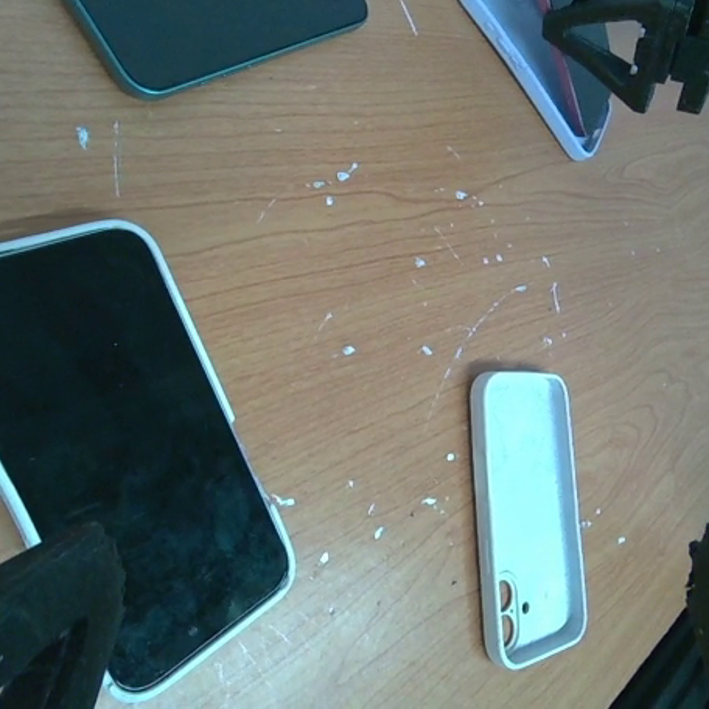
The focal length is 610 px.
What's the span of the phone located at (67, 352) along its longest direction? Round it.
15 centimetres.
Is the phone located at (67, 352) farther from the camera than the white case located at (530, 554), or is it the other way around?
The white case.
